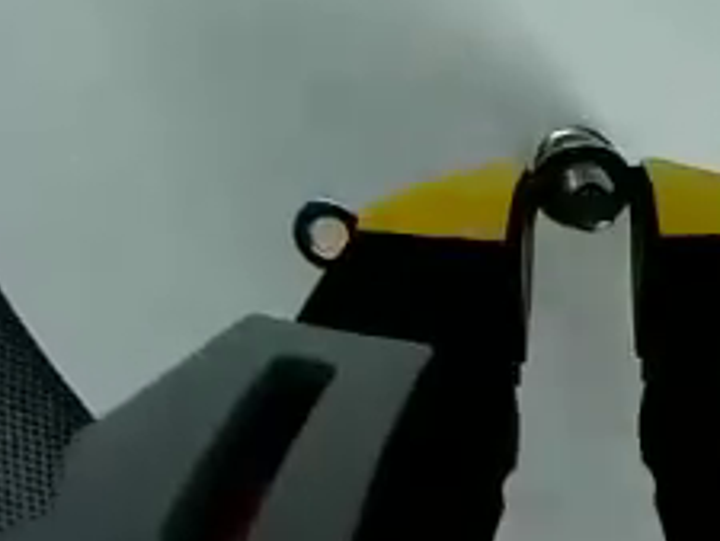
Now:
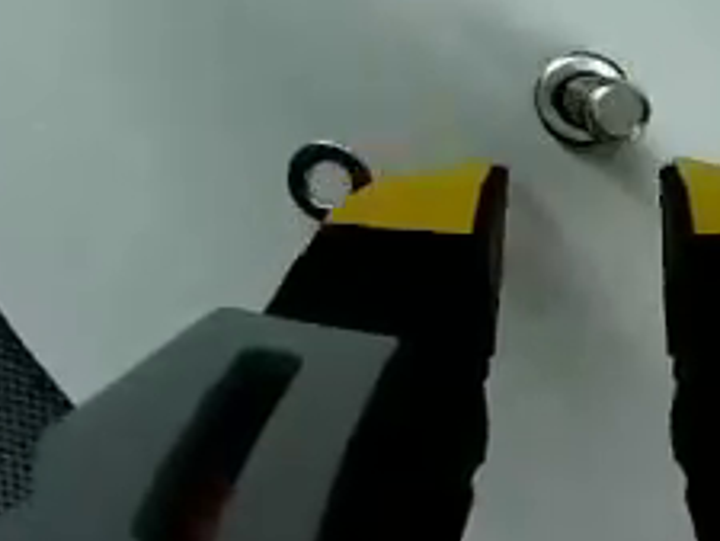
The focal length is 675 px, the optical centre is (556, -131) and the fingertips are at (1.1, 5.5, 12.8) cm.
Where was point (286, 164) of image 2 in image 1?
[291, 219]
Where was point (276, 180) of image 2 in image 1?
[282, 229]
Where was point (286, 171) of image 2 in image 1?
[291, 225]
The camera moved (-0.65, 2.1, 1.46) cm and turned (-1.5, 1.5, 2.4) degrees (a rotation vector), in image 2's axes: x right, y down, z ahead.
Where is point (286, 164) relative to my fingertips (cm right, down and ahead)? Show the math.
Match in image 1: (291, 219)
Lens distortion: too large to triangulate
Estimated depth ≈ 13.4 cm
Right of the camera ≈ -6.1 cm
Down from the camera ≈ 6.7 cm
From the fingertips = (right, down, depth) − fingertips = (-6.1, 6.7, 13.4) − (1.1, 5.5, 12.8) = (-7.2, 1.2, 0.6) cm
Would the fingertips close on that exact spot? no
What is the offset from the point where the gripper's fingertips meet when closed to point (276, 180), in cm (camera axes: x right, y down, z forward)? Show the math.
Match in image 1: (282, 229)
Lens distortion: too large to triangulate
Estimated depth ≈ 13.3 cm
Right of the camera ≈ -6.4 cm
Down from the camera ≈ 7.2 cm
From the fingertips = (right, down, depth) − fingertips = (-6.4, 7.2, 13.3) − (1.1, 5.5, 12.8) = (-7.5, 1.7, 0.5) cm
Would the fingertips close on that exact spot? no
